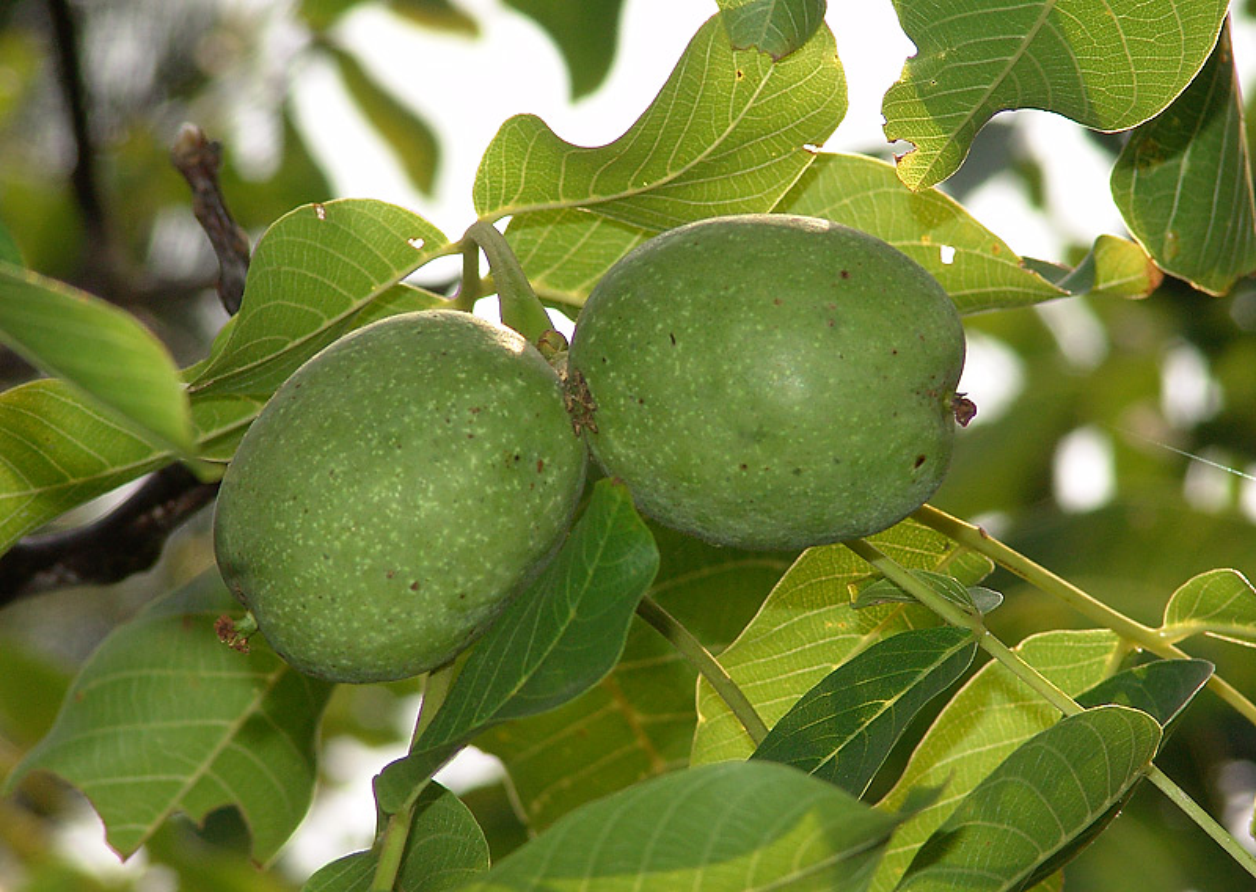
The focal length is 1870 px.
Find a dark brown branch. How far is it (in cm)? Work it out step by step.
Position in the image: (214, 211)
Opposite edges: (187, 124), (239, 308)
Span in pixels = sqrt((239 - 187)^2 + (308 - 124)^2) = 191 px
Actual span: about 3.1 cm
Depth = focal length * actual span / span in pixels = 1870 * 3.1 / 191 = 30.4 cm
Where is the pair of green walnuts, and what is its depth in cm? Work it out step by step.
Position in the image: (642, 391)
Opposite edges: (222, 555), (956, 322)
Span in pixels = sqrt((956 - 222)^2 + (555 - 322)^2) = 770 px
Actual span: about 9.2 cm
Depth = focal length * actual span / span in pixels = 1870 * 9.2 / 770 = 22.3 cm
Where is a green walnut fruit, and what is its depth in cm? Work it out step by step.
Position in the image: (770, 380)
Opposite edges: (569, 358), (971, 405)
Span in pixels = sqrt((971 - 569)^2 + (405 - 358)^2) = 405 px
Actual span: about 4.9 cm
Depth = focal length * actual span / span in pixels = 1870 * 4.9 / 405 = 22.6 cm
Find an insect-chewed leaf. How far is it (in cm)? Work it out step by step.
Position in the image: (545, 636)
Opposite edges: (388, 809), (642, 523)
Span in pixels = sqrt((642 - 388)^2 + (809 - 523)^2) = 383 px
Actual span: about 4.2 cm
Depth = focal length * actual span / span in pixels = 1870 * 4.2 / 383 = 20.5 cm
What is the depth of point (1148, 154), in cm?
27.6
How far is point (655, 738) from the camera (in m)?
0.312
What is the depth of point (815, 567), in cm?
26.4
